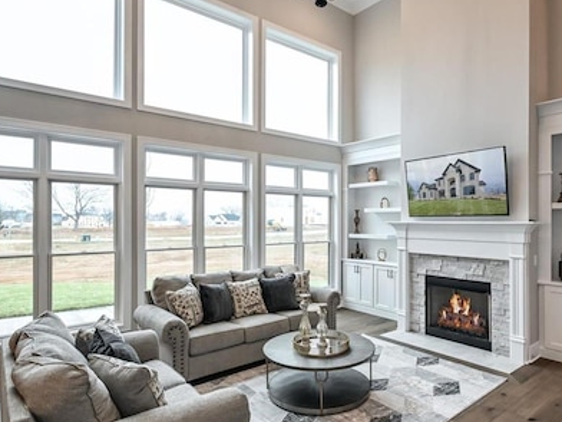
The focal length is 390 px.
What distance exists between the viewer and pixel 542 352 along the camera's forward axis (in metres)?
4.13

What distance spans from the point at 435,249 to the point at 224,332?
2.91 m

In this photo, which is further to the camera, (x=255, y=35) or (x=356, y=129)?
(x=356, y=129)

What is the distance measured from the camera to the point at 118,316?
194 inches

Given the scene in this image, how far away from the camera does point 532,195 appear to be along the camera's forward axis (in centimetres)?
412

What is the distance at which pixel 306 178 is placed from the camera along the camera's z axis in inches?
270

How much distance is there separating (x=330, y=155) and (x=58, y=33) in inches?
166

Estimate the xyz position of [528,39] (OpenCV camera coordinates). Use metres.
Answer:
(2.79, -1.92, 4.08)

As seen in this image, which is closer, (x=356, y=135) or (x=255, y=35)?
(x=255, y=35)

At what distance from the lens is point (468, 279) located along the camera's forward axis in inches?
184

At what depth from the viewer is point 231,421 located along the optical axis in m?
2.03

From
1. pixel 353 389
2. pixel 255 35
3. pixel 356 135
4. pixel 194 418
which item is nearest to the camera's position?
pixel 194 418

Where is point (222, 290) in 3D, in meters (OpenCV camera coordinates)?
(-0.63, 0.91, 4.45)

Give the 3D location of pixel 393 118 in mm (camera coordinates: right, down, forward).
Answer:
(1996, -1604, 6571)

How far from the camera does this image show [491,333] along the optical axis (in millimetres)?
4362

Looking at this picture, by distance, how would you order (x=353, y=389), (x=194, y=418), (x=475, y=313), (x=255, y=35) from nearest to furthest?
1. (x=194, y=418)
2. (x=353, y=389)
3. (x=475, y=313)
4. (x=255, y=35)

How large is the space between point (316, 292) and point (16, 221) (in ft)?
11.2

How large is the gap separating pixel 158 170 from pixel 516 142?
447cm

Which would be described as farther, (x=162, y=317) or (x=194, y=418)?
(x=162, y=317)

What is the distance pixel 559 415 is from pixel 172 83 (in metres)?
5.71

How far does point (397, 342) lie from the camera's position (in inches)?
190

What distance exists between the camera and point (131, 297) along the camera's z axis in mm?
4938

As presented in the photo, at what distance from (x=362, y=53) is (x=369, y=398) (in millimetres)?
6115
